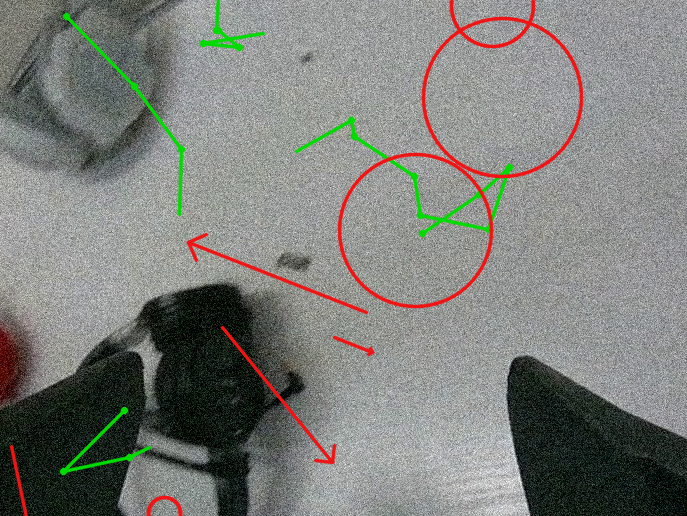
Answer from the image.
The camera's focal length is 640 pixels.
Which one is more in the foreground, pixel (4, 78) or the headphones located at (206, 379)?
headphones located at (206, 379)
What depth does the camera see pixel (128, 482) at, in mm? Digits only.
457
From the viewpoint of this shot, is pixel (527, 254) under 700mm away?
Yes.
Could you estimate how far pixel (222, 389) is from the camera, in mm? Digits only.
368
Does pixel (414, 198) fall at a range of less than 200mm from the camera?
No.
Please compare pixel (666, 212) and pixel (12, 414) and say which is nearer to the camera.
pixel (12, 414)
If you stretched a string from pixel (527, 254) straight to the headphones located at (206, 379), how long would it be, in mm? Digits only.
197
